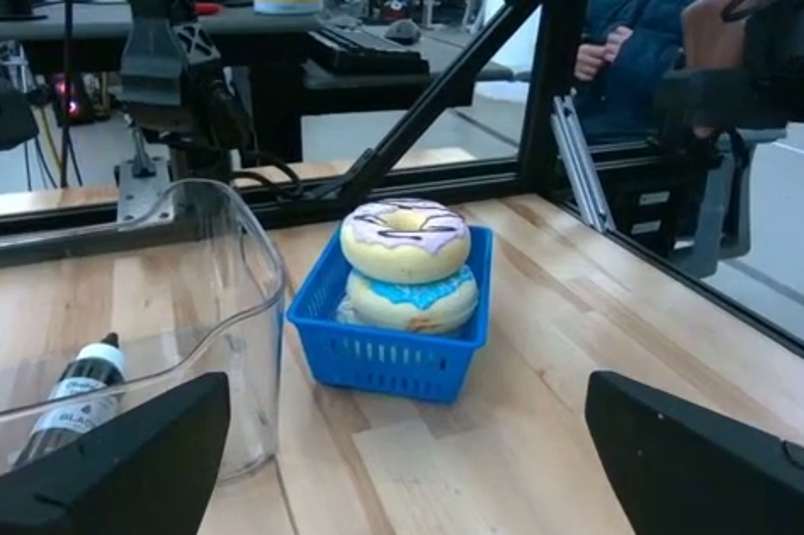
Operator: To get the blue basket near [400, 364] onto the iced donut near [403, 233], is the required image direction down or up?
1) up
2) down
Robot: 1
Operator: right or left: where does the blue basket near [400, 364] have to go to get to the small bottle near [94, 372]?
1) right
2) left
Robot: 2
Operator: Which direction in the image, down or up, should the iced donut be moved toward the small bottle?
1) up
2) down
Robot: 2
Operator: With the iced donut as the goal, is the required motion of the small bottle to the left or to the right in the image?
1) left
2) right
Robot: 2
